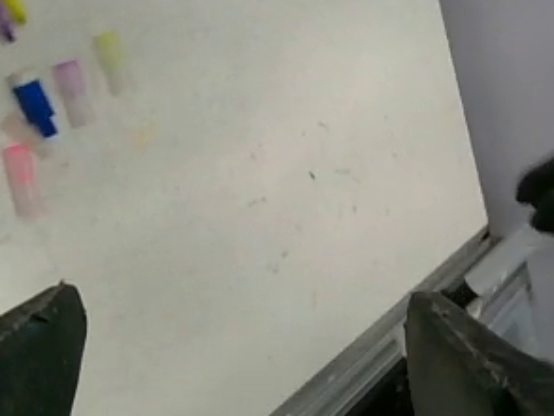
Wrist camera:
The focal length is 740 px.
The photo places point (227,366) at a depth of 0.54 meters.
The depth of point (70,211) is 0.45 meters.
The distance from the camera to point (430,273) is 0.75 meters.
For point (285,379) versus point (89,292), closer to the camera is point (89,292).
